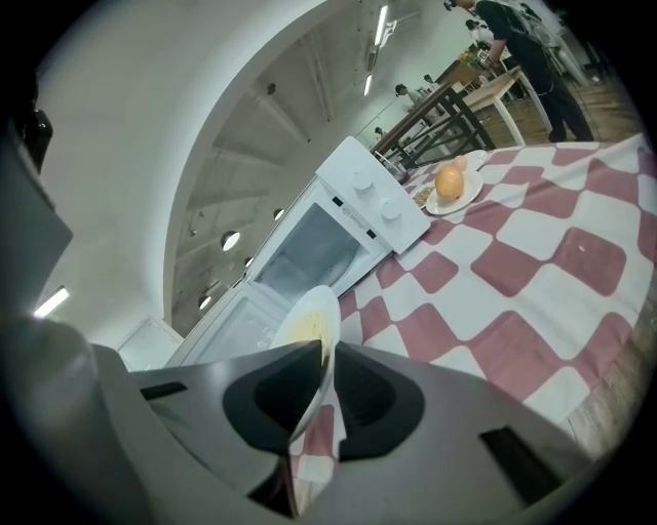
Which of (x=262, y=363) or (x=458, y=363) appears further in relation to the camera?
(x=458, y=363)

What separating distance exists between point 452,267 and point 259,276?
452 mm

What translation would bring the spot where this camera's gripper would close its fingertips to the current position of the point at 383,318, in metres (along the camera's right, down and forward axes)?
(0.102, 0.050, 0.145)

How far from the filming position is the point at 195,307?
11.506ft

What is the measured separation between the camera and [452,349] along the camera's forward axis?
5.08 inches

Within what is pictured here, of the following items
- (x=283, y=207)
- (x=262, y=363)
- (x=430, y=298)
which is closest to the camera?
(x=262, y=363)

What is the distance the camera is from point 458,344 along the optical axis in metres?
0.127

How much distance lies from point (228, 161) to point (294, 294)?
11.139 ft

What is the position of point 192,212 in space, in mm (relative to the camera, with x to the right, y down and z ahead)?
(-2763, -949, 2461)

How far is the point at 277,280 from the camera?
50.6 cm

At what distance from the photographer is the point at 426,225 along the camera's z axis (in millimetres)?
281

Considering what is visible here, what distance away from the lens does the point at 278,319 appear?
386 mm

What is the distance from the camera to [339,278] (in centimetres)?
42.8

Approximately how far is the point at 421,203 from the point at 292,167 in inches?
190.54

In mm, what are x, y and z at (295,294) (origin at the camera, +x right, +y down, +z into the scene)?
(-116, 122, 517)

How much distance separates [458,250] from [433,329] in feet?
0.442

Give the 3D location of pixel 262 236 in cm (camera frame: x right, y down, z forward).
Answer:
(-232.0, -80.8, 510.8)

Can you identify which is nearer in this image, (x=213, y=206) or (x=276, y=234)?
(x=276, y=234)

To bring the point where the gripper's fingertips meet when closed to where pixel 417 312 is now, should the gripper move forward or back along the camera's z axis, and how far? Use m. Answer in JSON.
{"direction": "forward", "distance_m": 0.097}

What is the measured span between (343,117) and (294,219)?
5.123 metres

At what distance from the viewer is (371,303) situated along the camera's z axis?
0.309m

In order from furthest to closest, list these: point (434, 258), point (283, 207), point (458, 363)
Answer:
point (283, 207), point (434, 258), point (458, 363)

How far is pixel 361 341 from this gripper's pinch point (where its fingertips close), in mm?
182

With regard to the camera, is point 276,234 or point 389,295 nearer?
point 389,295

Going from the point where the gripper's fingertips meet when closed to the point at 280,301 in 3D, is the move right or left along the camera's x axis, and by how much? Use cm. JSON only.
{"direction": "left", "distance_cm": 13.2}

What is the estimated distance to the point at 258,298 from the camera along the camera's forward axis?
0.383 m

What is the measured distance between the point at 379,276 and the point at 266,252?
0.906 feet
